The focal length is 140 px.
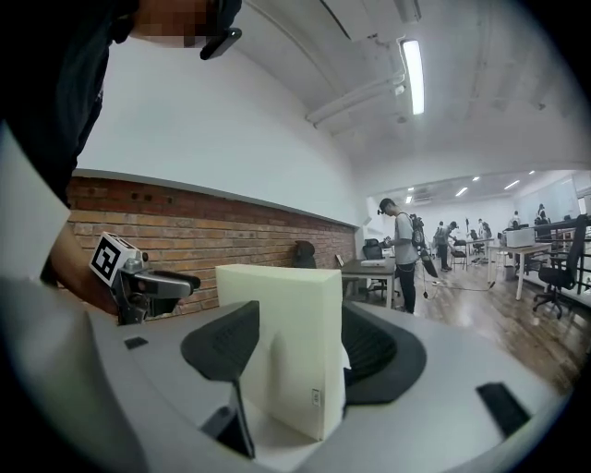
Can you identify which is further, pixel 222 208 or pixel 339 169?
pixel 339 169

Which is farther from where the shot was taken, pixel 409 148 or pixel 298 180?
pixel 409 148

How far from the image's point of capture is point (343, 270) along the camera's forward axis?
5.649 ft

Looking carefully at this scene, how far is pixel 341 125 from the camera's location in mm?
1965

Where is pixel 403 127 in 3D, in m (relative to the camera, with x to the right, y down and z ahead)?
(2.006, -2.052, 1.887)

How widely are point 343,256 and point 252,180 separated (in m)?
1.889

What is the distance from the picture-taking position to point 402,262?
1515 millimetres

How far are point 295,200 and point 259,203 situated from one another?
364 mm

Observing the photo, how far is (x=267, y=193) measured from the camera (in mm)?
965

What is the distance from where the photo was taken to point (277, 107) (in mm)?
1132

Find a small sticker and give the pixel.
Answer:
(316, 398)

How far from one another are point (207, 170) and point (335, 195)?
5.493ft

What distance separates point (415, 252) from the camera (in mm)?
1436

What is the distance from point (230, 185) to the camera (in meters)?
0.747

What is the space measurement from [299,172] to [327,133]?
1.419 meters

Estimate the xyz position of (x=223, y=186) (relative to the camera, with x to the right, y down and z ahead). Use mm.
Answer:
(-417, -275, 717)

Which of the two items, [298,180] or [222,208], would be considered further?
[298,180]

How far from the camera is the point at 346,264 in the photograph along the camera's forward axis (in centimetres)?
211.9
